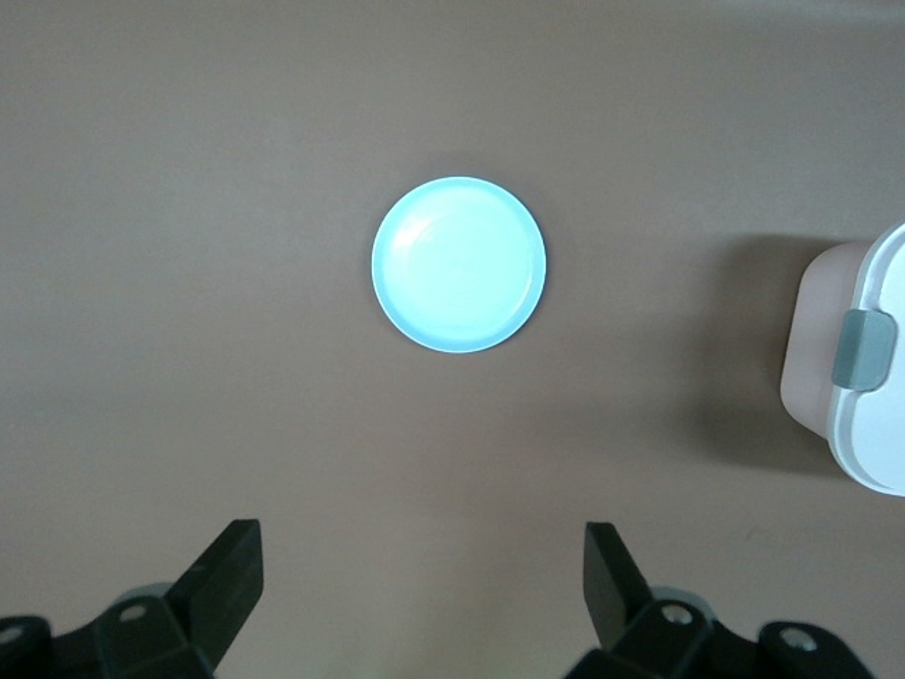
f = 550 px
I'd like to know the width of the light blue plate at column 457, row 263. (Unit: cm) 18.7 cm
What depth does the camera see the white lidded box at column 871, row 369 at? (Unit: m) 0.437 m
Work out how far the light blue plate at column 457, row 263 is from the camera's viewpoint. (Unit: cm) 59.3 cm
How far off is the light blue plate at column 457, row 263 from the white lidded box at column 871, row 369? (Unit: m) 0.383 m
